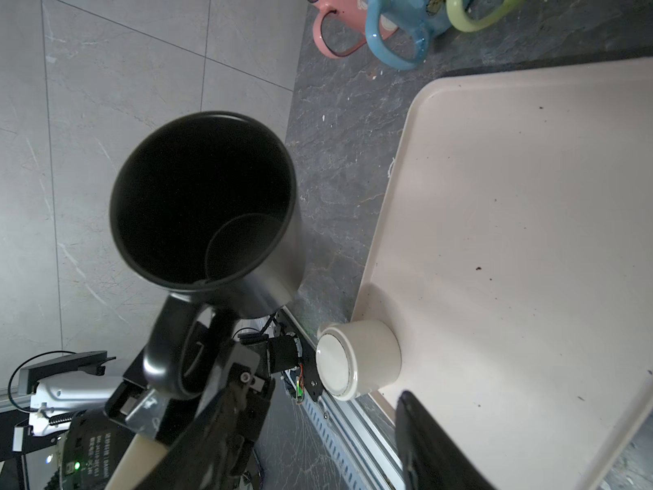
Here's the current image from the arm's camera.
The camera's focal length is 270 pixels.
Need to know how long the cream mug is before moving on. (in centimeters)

11.0 cm

